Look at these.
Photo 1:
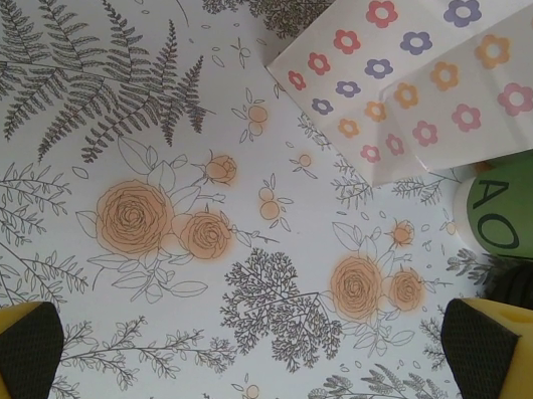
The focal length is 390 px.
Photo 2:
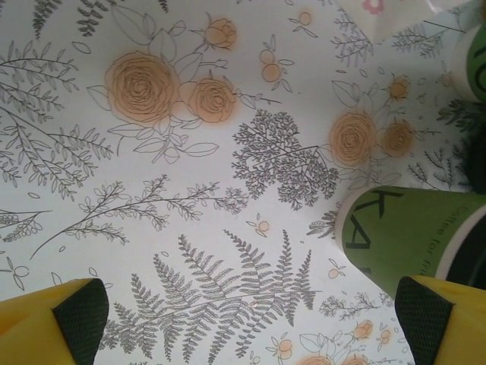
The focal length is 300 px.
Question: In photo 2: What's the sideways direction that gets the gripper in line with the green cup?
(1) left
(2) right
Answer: (2)

